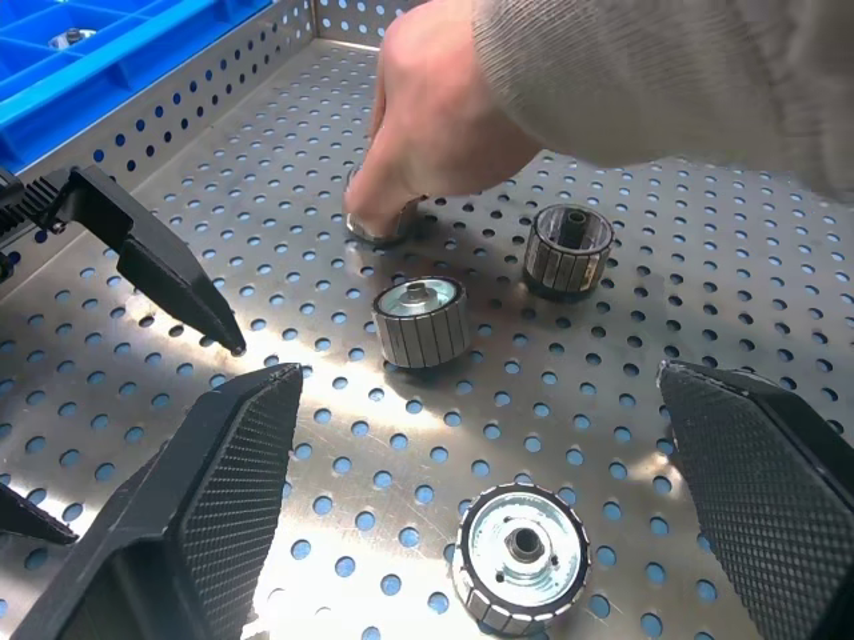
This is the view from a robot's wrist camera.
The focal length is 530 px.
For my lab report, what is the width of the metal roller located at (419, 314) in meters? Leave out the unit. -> 0.035
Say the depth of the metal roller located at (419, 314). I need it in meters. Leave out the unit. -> 0.196
